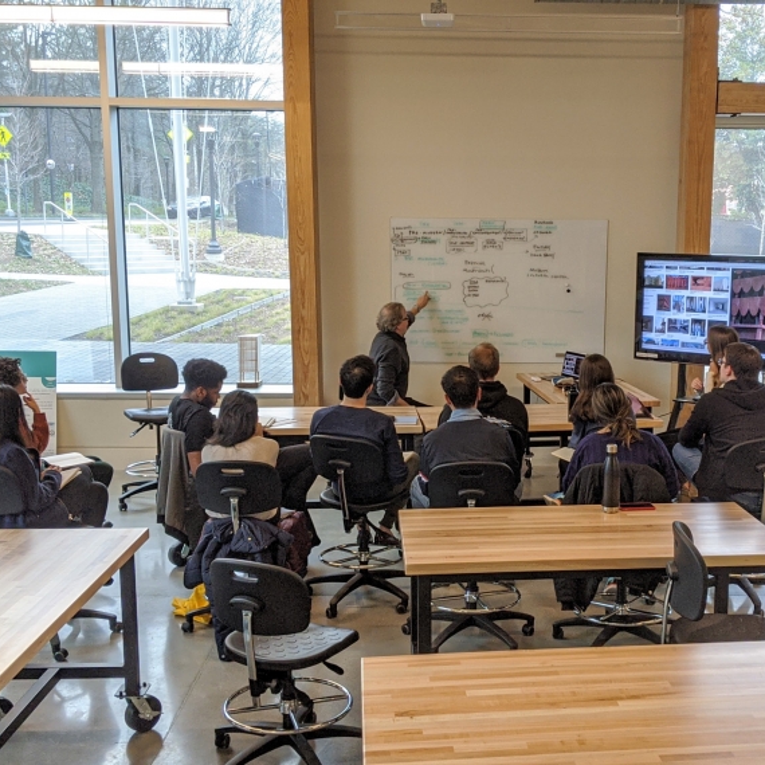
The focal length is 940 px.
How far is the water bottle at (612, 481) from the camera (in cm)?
374.4
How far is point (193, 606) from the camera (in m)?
4.672
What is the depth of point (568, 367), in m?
6.891
